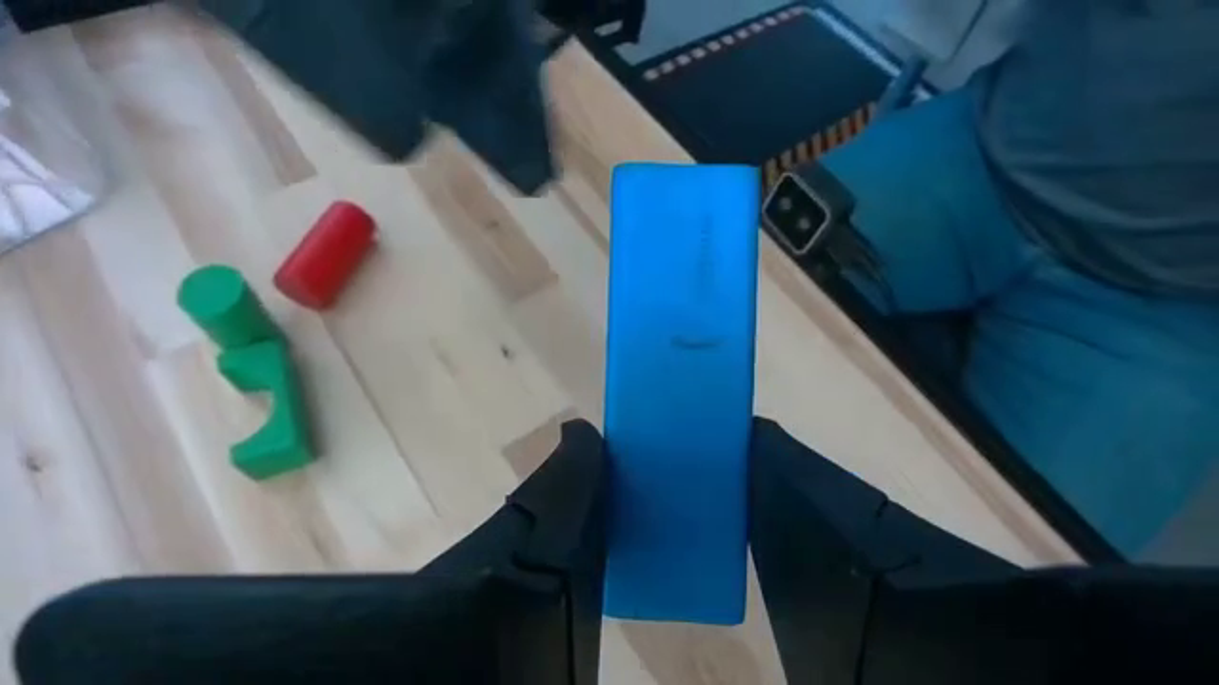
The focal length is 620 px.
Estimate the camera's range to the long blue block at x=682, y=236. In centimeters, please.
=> 10.0 centimeters from the camera.
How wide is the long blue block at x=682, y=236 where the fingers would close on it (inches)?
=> About 0.9 inches.
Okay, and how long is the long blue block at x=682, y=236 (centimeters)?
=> close to 7.3 centimeters
